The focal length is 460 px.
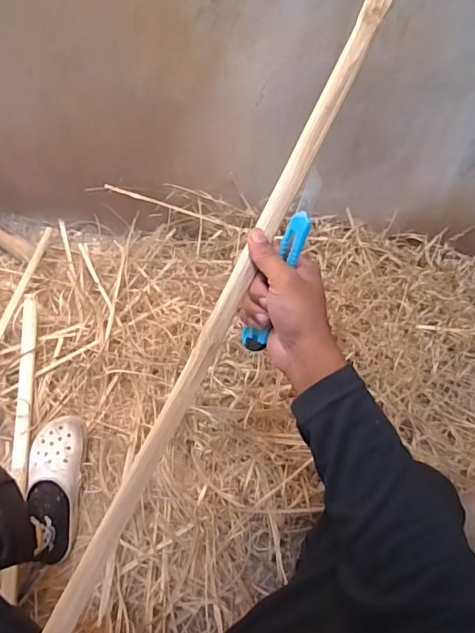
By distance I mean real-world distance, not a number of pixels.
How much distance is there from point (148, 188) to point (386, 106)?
1.622ft

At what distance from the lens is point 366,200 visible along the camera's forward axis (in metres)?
0.955

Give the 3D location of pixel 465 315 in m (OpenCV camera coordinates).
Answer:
(0.437, 0.005, 0.934)

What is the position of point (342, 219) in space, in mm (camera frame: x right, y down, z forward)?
(220, -200, 1027)

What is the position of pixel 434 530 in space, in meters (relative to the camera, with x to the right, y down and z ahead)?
(0.145, 0.161, 0.343)

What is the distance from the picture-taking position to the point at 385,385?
0.871 m

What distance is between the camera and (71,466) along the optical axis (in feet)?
2.621

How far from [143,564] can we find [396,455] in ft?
1.914

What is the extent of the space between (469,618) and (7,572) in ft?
2.385

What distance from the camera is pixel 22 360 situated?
90.7cm

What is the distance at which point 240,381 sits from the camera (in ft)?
2.810

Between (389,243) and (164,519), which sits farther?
(389,243)

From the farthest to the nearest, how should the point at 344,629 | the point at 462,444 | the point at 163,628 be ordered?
the point at 462,444 > the point at 163,628 > the point at 344,629

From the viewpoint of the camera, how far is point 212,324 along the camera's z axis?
1.344 feet

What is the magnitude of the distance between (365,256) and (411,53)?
0.364 metres

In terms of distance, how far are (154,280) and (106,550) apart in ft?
2.263

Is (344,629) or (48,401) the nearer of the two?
(344,629)

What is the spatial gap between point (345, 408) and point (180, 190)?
29.13 inches

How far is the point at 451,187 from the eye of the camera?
2.973ft

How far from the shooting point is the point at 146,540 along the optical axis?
0.776 meters

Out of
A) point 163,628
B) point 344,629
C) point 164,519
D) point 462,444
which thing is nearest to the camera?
point 344,629

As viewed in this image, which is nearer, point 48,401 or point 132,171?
point 48,401

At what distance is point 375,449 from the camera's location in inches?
14.11
